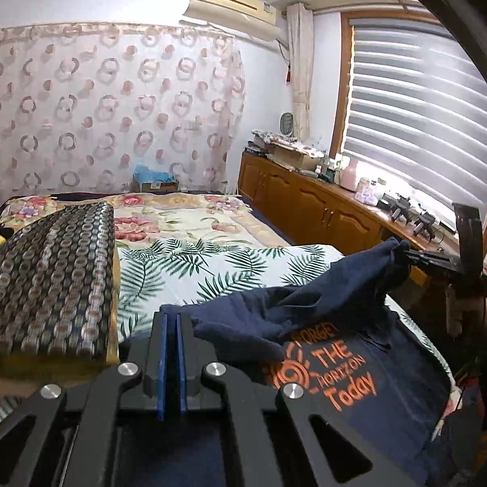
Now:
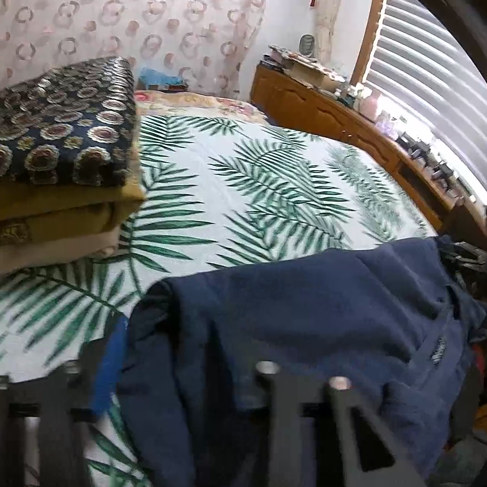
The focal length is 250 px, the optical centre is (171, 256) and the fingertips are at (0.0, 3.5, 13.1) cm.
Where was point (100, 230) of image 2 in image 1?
[93, 378]
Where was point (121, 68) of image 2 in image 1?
[103, 232]
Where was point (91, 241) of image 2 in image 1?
[88, 382]
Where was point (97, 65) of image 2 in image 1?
[85, 229]
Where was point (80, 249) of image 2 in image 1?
[82, 384]
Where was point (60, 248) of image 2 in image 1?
[69, 384]
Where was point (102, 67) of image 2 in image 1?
[89, 232]
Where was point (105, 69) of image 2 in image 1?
[91, 237]
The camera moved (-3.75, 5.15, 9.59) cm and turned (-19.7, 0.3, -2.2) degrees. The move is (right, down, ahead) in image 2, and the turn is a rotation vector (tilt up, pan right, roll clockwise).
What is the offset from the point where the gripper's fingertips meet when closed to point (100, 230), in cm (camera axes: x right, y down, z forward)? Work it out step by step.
Same point in image 1: (93, 378)
Lens distortion: too large to triangulate
Depth: about 14.1 cm
Right of the camera: about -4.2 cm
Down from the camera: about -1.5 cm
From the fingertips = (right, down, depth) - fingertips = (-4.2, -1.5, 14.1) - (0.0, 3.5, 13.1) = (-4.2, -5.0, 1.0) cm
Is that point where the fingertips would close? no
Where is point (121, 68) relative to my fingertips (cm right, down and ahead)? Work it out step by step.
Same point in image 1: (103, 232)
Lens distortion: too large to triangulate
Depth: about 21.7 cm
Right of the camera: about -5.7 cm
Down from the camera: about -21.0 cm
From the fingertips = (right, down, depth) - fingertips = (-5.7, -21.0, 21.7) - (0.0, 3.5, 13.1) = (-5.7, -24.5, 8.6) cm
Is that point where the fingertips would close? no
